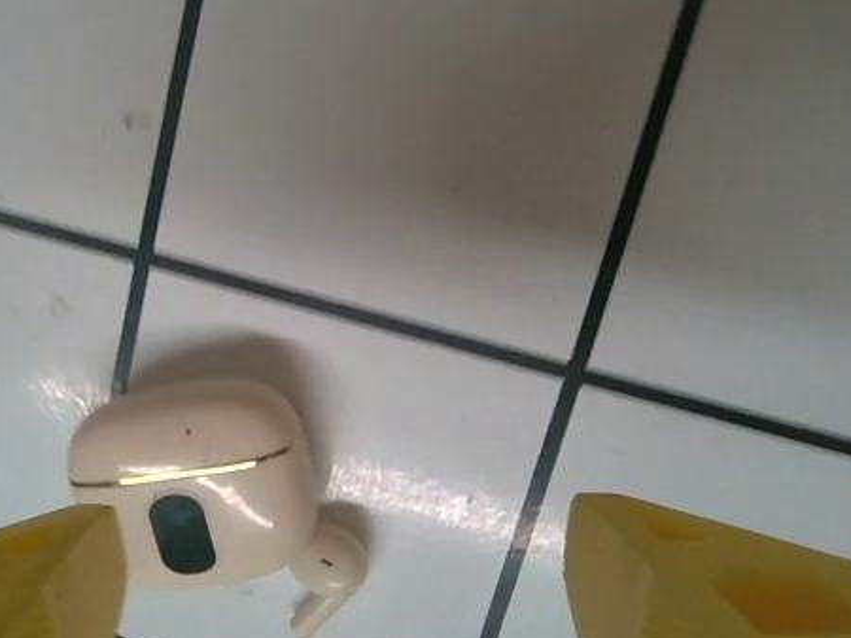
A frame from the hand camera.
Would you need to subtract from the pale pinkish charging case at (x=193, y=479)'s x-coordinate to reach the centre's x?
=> no
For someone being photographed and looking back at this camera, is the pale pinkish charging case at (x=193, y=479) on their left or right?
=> right
